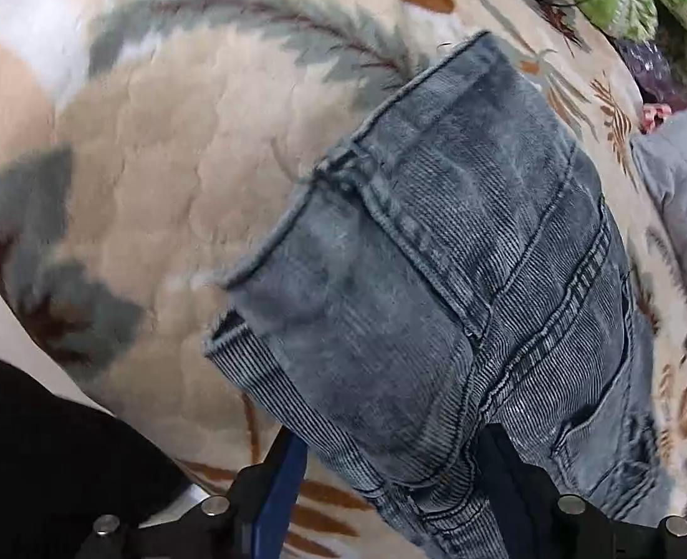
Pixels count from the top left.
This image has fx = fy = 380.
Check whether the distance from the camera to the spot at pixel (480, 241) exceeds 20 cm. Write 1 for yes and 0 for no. 0
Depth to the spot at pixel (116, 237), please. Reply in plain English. The distance from the camera to the spot at pixel (116, 237) comes out to 10.4 cm.
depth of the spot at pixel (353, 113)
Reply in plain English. The distance between the lens and the spot at pixel (353, 113) is 14.2 cm.
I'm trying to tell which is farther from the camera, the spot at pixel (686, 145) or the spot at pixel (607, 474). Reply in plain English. Between the spot at pixel (686, 145) and the spot at pixel (607, 474), the object deeper in the scene is the spot at pixel (686, 145).
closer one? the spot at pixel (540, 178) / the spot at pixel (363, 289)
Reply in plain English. Of the spot at pixel (540, 178) and the spot at pixel (363, 289), the one in front from the camera's view is the spot at pixel (363, 289).
